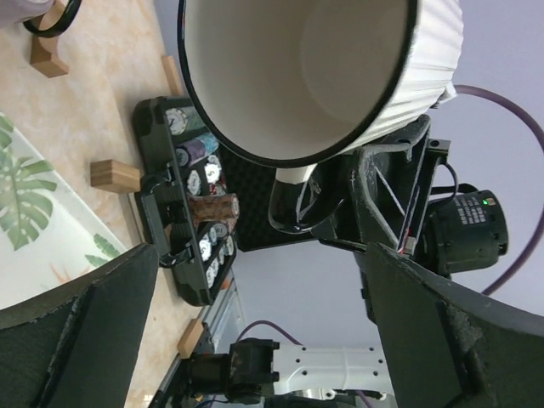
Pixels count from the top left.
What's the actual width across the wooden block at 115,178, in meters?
About 0.039 meters

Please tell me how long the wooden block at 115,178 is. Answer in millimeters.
About 62 millimeters

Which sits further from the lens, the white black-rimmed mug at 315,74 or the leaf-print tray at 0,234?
The leaf-print tray

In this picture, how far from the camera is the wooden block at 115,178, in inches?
About 17.0 inches

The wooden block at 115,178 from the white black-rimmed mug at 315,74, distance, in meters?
About 0.325 meters

